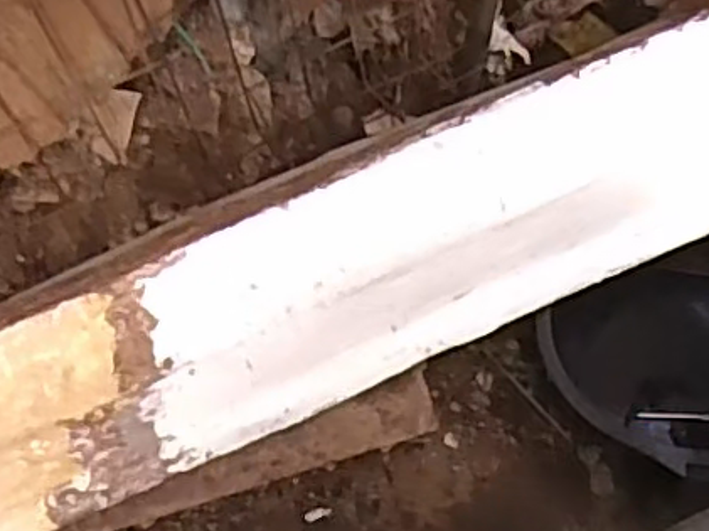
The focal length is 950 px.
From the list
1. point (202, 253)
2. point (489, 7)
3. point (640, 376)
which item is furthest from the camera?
point (640, 376)

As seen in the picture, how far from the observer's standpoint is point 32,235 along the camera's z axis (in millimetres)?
1377

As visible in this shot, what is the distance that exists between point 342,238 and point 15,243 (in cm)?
50.5

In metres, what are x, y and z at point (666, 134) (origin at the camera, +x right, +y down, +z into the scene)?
(0.415, -0.173, 1.262)

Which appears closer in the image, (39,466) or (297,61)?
(39,466)

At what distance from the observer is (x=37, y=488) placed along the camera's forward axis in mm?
1194

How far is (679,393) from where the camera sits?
4.650 ft

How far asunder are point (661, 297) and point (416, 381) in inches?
15.69

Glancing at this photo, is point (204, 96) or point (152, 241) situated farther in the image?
point (204, 96)

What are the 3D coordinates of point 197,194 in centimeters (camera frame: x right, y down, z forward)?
(-23.1, -10.3, 142.8)

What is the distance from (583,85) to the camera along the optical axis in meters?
1.196

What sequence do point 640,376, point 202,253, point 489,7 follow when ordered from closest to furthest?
point 202,253 < point 489,7 < point 640,376

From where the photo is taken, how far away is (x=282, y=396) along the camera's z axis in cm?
125.2

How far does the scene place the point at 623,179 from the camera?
4.183ft

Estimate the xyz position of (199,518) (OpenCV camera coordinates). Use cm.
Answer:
(-22.3, 36.5, 134.4)

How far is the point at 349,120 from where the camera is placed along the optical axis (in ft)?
4.900

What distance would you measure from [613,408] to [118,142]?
0.808 metres

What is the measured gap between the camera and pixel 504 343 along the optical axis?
1466 mm

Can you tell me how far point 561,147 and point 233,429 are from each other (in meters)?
0.566

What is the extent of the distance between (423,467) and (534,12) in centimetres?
68.3

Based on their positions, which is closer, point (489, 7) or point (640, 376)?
point (489, 7)

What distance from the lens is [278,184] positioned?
1218 millimetres

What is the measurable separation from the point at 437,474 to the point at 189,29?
28.34 inches
